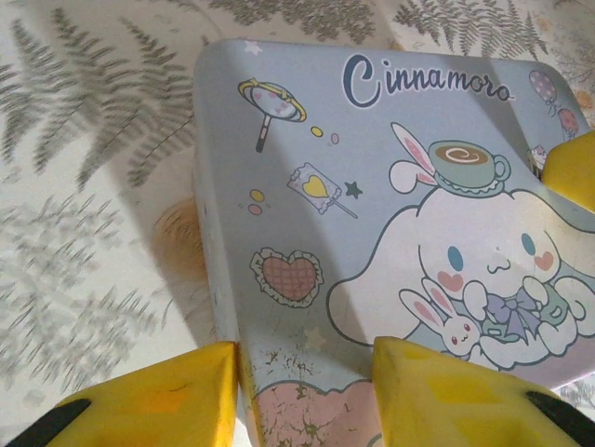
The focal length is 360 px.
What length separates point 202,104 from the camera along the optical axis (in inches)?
4.18

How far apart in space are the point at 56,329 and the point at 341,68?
14.5 centimetres

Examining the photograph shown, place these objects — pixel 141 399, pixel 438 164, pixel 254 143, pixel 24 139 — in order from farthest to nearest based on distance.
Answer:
1. pixel 24 139
2. pixel 438 164
3. pixel 254 143
4. pixel 141 399

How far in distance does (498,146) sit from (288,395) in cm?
11.9

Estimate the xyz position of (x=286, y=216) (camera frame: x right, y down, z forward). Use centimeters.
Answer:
(-0.4, -0.2, 10.2)

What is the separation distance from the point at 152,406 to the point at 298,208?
60 mm

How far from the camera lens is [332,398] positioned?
8.9cm

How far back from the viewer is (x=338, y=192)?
0.359 ft

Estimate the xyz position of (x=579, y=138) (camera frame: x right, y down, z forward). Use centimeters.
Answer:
(9.9, -3.0, 12.7)

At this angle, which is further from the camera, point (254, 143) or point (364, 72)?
point (364, 72)

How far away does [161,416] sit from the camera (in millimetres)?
59

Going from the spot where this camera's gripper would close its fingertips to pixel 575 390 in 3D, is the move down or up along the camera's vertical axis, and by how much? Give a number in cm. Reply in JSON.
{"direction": "down", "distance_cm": 6.1}

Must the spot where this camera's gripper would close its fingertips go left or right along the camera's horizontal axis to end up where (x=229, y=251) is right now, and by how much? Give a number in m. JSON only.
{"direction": "left", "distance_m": 0.020}

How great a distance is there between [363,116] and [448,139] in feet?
0.114

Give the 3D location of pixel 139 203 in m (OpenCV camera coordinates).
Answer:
(-0.074, -0.009, 0.165)

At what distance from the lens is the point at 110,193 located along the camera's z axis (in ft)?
0.534

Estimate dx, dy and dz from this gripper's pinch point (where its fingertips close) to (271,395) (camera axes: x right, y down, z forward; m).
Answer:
(-0.009, 0.006, -0.009)

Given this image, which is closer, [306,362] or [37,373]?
[306,362]

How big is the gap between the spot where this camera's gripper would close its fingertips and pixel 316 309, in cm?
1.2

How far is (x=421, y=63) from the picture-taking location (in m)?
0.137

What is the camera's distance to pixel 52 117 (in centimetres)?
16.5

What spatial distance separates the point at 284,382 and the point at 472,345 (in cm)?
5.9

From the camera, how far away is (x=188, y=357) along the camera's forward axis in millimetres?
80

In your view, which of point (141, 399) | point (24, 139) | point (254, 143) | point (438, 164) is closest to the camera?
point (141, 399)

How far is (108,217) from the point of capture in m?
0.159

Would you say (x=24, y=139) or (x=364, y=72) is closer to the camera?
(x=364, y=72)

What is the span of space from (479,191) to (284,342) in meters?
0.088
